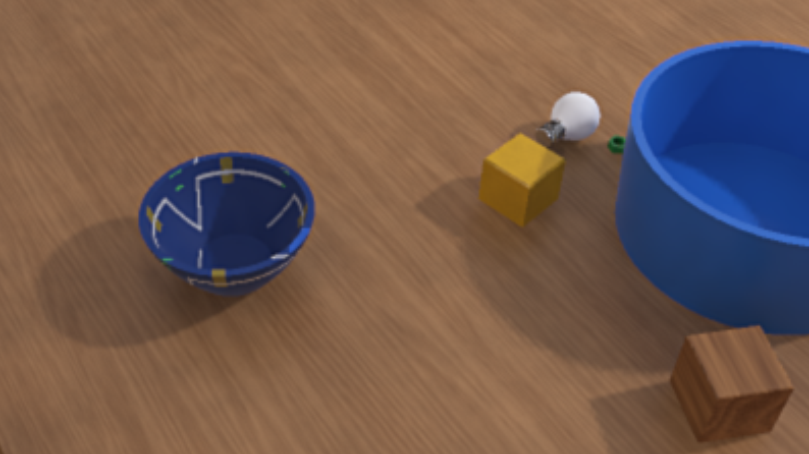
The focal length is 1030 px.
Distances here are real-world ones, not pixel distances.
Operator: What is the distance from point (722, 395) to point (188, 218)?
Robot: 26.2cm
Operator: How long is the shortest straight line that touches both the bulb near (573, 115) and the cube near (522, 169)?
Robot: 2.1cm
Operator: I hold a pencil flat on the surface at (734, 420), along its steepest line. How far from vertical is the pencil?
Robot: 0 deg
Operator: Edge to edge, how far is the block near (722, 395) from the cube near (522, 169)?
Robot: 11.1cm
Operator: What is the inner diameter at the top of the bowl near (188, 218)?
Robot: 7.5cm
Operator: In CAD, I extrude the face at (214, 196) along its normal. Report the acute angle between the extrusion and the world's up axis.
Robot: 61 deg
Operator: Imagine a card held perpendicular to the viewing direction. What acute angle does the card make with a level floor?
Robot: 44 deg
